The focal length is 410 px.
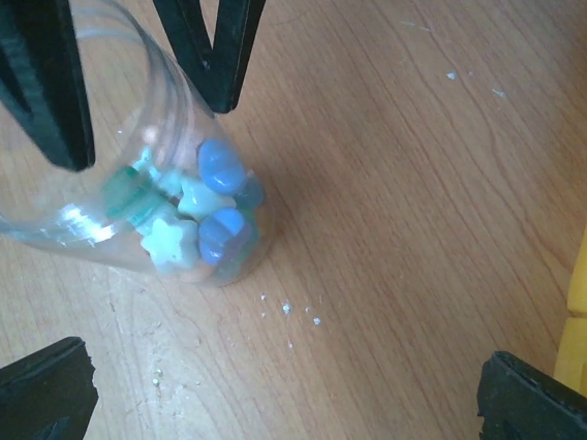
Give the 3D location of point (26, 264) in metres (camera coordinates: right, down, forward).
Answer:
(-0.145, 0.024, 0.215)

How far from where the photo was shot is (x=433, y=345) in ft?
0.60

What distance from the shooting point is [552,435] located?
0.223 ft

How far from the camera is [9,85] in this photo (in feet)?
0.29

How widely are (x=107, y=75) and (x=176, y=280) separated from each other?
0.13 metres

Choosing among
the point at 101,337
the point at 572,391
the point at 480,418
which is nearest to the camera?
the point at 572,391

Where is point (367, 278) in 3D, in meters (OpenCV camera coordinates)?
(0.035, 0.028, 0.192)

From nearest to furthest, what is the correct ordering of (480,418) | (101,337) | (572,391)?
(572,391) → (480,418) → (101,337)

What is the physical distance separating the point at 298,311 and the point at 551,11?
20.0cm

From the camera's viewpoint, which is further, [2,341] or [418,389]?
[2,341]

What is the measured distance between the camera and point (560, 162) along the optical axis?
0.19m

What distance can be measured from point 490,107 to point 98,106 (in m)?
0.21

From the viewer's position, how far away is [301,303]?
0.19m

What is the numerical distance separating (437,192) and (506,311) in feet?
0.20

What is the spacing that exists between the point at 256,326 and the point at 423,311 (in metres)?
0.08

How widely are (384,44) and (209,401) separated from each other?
20.2 centimetres

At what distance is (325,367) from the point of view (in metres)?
0.18

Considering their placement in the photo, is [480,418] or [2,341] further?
[2,341]

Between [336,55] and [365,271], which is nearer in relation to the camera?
[365,271]

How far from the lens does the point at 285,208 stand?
0.20 metres

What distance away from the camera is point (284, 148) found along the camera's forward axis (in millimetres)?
212

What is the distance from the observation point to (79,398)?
0.09 m

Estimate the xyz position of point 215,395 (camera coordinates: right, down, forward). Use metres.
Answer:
(-0.037, 0.083, 0.188)
